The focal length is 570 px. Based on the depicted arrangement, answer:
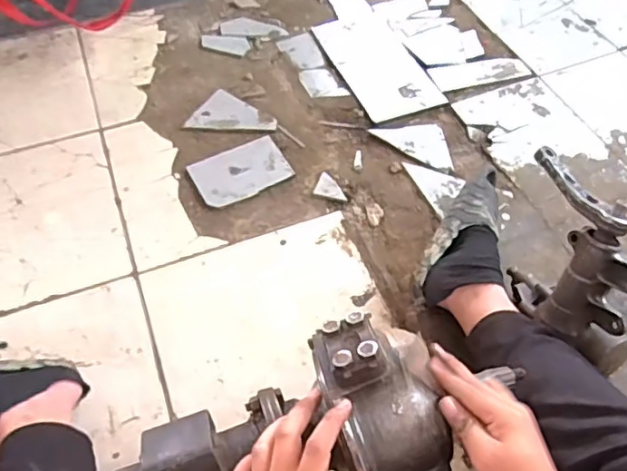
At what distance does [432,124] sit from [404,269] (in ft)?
1.179

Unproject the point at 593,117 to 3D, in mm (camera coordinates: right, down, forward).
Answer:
(623, -261, 1222)

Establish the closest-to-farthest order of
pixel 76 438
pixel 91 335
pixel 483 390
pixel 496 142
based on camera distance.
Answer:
pixel 483 390
pixel 76 438
pixel 91 335
pixel 496 142

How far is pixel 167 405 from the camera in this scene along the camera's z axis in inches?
36.19

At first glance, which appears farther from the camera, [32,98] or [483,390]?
[32,98]

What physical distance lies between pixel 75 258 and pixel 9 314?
0.139 m

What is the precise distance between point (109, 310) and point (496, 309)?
650mm

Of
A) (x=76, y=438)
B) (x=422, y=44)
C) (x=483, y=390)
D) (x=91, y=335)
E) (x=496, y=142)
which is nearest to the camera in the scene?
(x=483, y=390)

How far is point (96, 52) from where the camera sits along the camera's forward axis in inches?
53.49

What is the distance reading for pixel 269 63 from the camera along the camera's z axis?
1.358 m

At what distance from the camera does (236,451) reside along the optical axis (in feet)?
1.805

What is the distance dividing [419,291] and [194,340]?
1.272 feet

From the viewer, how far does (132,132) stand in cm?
124.1

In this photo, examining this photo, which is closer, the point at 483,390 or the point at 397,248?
the point at 483,390

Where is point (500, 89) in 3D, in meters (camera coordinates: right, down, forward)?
(0.429, -0.332, 1.283)

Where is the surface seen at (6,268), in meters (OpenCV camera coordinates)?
(-0.534, 0.060, 1.069)

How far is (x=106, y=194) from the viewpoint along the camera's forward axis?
3.788ft

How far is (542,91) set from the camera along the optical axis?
1.276 metres

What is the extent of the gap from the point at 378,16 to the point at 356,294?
2.531 feet

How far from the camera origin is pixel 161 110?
1.279m

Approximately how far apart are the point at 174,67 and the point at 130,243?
1.520 feet

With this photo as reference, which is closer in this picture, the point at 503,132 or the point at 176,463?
the point at 176,463

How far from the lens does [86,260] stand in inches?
42.35
